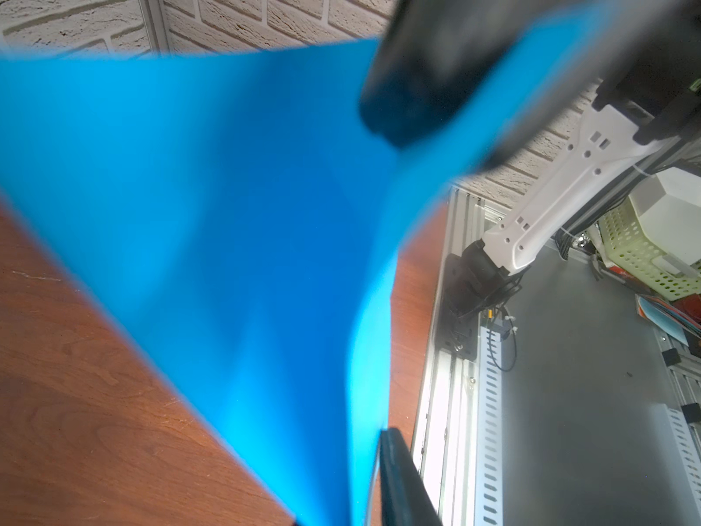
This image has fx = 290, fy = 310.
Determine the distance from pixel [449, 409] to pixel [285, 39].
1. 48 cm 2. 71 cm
2. 71 cm
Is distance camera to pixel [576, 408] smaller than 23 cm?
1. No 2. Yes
1. No
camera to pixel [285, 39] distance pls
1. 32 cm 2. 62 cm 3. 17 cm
2. 62 cm
